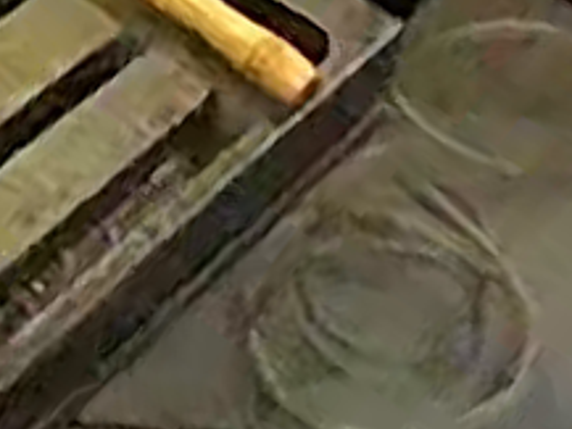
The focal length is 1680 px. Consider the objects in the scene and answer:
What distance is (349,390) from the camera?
156.6 centimetres

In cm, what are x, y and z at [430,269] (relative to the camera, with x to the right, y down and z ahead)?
(13.8, 5.2, 163.6)

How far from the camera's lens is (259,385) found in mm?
1546

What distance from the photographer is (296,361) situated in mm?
1571

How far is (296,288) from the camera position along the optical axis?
1605mm

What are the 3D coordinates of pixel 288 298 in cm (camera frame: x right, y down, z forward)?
(0.2, 7.9, 159.9)

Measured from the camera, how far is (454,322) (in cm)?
161.9

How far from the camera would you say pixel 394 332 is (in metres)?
1.606

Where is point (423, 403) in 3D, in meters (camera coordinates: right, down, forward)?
(0.124, 0.173, 1.573)

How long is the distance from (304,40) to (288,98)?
0.030 meters

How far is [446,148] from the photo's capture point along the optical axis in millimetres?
1701

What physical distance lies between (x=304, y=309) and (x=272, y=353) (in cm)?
5.8

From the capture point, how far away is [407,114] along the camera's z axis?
1719 mm

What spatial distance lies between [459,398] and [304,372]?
0.478ft

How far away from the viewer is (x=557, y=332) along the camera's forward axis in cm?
163.0
